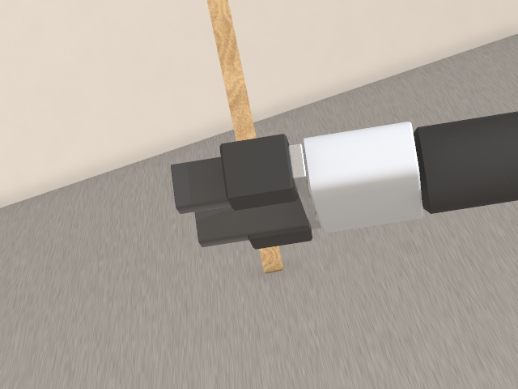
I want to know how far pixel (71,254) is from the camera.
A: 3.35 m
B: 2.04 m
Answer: A
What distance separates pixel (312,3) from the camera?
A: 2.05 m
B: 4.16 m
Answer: B
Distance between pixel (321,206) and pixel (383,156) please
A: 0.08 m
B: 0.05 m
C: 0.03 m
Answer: B
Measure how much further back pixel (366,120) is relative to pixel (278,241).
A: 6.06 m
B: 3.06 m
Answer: B
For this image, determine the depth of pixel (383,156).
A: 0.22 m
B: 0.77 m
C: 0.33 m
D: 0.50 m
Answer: B
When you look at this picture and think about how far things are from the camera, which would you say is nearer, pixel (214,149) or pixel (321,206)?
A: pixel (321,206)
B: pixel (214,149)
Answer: A
